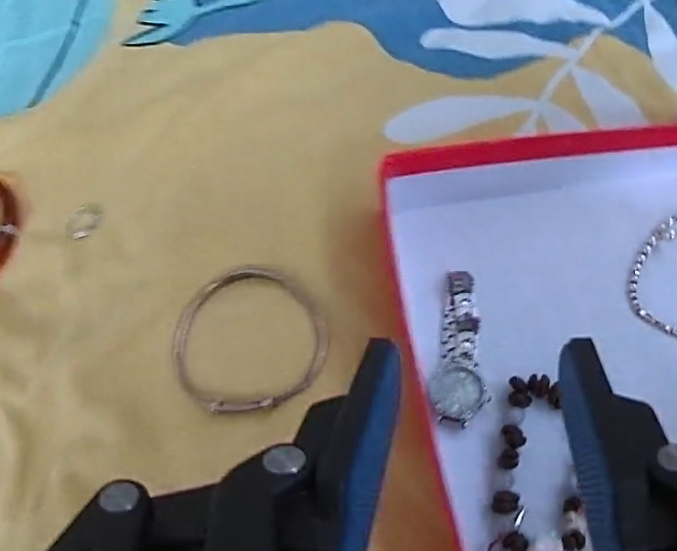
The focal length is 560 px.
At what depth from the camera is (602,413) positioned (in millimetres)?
86

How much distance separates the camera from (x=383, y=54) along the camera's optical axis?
32.1 centimetres

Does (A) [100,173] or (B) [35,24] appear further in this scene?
(B) [35,24]

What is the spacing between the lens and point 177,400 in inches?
9.43

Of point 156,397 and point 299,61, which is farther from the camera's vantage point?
point 299,61

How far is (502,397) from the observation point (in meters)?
0.22

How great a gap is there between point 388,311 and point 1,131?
0.29 metres

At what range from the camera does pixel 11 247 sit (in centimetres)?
28.5

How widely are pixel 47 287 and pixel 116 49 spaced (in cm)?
18.2

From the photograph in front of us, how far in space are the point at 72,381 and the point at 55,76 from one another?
0.744 feet

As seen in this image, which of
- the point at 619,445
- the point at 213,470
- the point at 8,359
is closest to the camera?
the point at 619,445

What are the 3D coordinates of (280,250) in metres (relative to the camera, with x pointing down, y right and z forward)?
(-0.012, -0.028, 0.268)

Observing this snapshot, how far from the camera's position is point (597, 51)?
311 mm

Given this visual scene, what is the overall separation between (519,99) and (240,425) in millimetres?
229

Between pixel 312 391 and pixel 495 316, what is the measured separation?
0.281 feet

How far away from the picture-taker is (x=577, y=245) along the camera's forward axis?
0.824 ft

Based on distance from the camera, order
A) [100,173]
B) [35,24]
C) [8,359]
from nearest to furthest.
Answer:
[8,359] → [100,173] → [35,24]

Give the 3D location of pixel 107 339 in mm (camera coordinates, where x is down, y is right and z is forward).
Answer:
(32, -113, 256)

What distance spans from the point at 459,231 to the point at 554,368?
0.259 feet

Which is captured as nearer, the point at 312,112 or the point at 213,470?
the point at 213,470

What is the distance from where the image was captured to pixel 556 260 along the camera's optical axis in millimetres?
249

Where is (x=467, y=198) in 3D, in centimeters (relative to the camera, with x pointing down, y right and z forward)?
(-3.7, 6.2, 26.3)

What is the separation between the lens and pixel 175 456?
22.6cm
